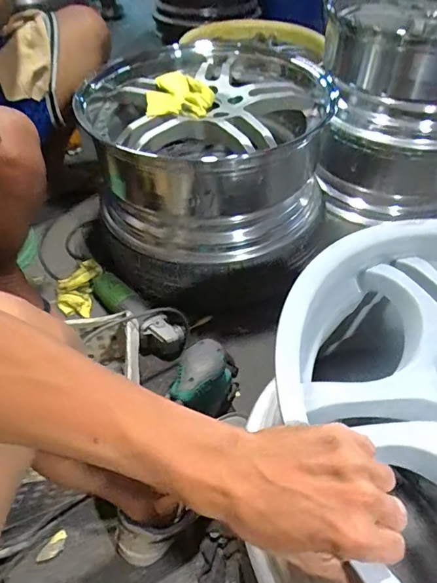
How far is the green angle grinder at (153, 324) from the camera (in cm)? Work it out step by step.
Endpoints: (92, 292), (185, 345)
Physical size ≈ 22.9 cm
Apparent size = √((185 - 92)² + (345 - 292)²) = 107 px
Focal length ≈ 440 px
Depth = focal length · physical size / apparent size = 440 · 22.9 / 107 = 94.2 cm
